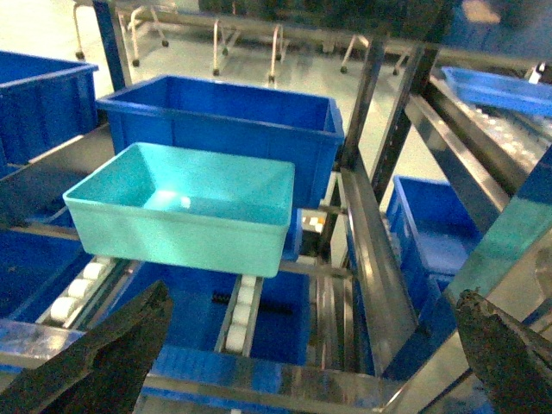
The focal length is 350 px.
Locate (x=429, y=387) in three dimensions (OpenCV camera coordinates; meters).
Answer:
(0.140, 0.164, 0.328)

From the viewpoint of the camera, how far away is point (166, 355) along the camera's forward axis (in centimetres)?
41.2

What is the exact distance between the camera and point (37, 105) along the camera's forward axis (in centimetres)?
78.1

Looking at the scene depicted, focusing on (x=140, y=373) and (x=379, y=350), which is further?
(x=379, y=350)

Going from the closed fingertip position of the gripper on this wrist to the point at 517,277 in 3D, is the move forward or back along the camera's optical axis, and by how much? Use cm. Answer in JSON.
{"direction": "forward", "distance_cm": 11.5}

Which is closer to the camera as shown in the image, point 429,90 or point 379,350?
point 379,350

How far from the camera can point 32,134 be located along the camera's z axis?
782 millimetres

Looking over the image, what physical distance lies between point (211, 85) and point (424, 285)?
787mm

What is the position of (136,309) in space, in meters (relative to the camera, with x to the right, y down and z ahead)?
(-0.035, 0.023, 0.084)

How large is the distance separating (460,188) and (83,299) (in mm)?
566

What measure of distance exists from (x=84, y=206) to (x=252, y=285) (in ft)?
0.879

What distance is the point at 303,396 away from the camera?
387 millimetres

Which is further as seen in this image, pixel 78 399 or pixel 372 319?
pixel 372 319

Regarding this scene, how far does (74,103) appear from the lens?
3.031ft

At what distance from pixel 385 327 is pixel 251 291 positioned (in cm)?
19.7

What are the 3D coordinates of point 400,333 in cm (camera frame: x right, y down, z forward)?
(14.9, 14.9, 43.4)

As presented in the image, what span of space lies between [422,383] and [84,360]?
335 millimetres

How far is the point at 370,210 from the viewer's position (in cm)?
70.3

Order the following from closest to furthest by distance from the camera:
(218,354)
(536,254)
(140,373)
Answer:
(140,373)
(536,254)
(218,354)

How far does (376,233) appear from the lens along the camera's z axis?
0.639m

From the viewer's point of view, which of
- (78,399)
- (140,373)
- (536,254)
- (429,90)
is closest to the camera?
(78,399)

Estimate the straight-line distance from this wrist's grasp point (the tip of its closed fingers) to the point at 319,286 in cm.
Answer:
86.3

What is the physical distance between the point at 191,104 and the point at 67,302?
705mm

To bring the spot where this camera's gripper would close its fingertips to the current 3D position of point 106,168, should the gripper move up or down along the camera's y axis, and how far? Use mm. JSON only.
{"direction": "up", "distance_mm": 102}

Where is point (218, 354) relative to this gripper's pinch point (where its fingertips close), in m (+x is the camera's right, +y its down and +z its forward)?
(-0.085, 0.146, 0.316)

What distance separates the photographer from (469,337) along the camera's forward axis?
94 millimetres

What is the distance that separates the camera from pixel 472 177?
0.488 m
